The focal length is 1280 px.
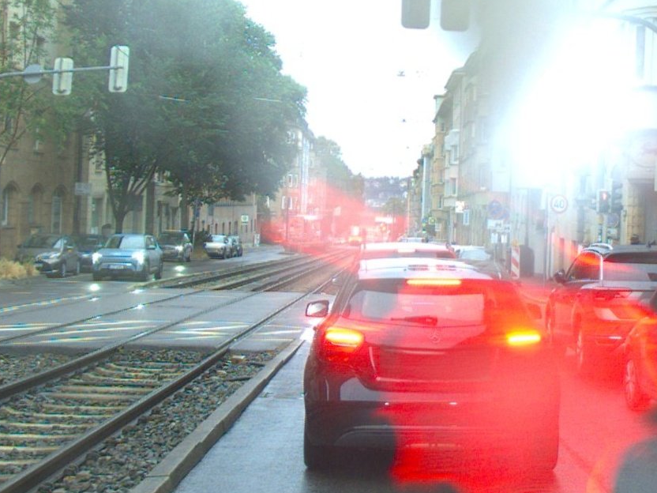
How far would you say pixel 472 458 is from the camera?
8310 mm

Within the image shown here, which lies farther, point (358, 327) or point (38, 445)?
point (38, 445)

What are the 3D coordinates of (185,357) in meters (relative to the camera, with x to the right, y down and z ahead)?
(-1.93, 1.44, 17.55)

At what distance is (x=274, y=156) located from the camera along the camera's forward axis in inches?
3116

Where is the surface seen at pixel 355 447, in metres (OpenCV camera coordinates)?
(0.18, 1.26, 8.37)

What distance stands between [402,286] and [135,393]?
6098 mm

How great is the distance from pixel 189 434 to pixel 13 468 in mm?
1410

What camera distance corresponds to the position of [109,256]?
44.6 meters

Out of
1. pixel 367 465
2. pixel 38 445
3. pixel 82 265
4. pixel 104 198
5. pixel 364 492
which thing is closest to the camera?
pixel 364 492

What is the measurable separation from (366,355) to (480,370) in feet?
2.50

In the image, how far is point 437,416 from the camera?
27.3 ft

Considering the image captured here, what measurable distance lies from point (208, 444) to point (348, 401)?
1528 millimetres

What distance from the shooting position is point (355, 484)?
27.3 ft

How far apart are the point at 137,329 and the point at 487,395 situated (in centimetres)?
1328

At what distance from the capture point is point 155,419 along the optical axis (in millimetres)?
11570

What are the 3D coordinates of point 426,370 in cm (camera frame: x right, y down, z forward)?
(65, 77, 834)

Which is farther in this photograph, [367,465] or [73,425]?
[73,425]

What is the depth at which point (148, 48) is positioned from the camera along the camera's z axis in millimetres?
58671

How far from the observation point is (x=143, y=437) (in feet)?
35.1

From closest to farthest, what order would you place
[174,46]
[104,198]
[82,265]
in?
[82,265] → [174,46] → [104,198]

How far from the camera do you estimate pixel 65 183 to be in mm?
64109

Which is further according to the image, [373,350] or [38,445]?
[38,445]

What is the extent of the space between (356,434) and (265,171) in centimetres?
7088
